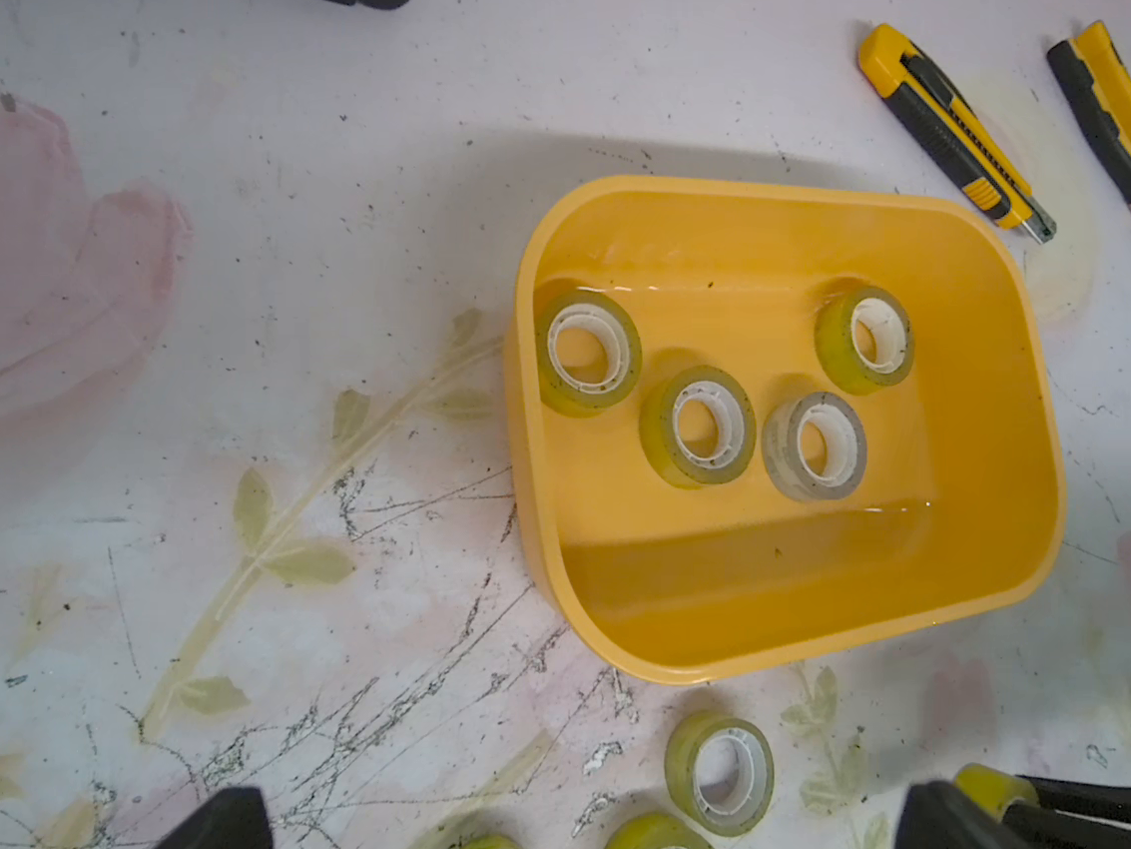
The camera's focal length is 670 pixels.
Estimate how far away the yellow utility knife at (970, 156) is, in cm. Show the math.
Real size ≈ 14.9 cm
Edges: (871, 33), (1038, 241)
Size in pixels = √((1038 − 871)² + (241 − 33)²) = 267 px
Distance = focal length × real size / size in pixels = 670 × 14.9 / 267 = 37.4 cm
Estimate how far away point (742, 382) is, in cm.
31.6
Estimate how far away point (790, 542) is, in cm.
31.3
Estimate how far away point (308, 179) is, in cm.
26.0
